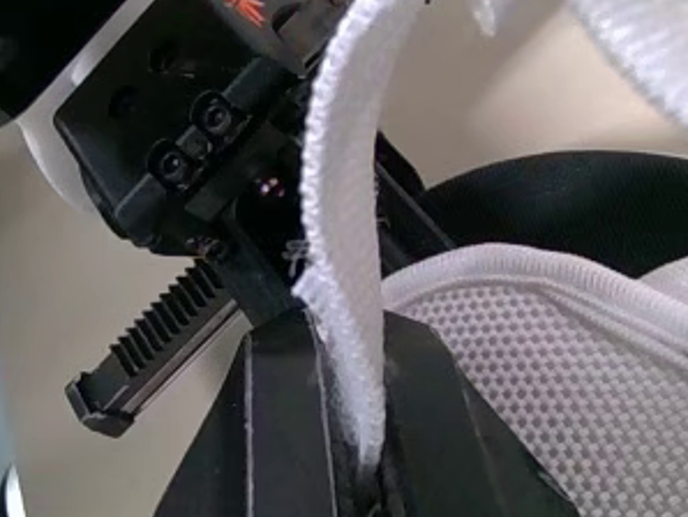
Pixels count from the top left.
Give an estimate of the distance between pixel (409, 411) and pixel (488, 319). Use inches.
=> about 1.5 in
Which one's further back, pixel (555, 294) or pixel (294, 458)?
=> pixel (555, 294)
Next, the distance between pixel (670, 425) and pixel (589, 278). Use inches.
=> about 0.7 in
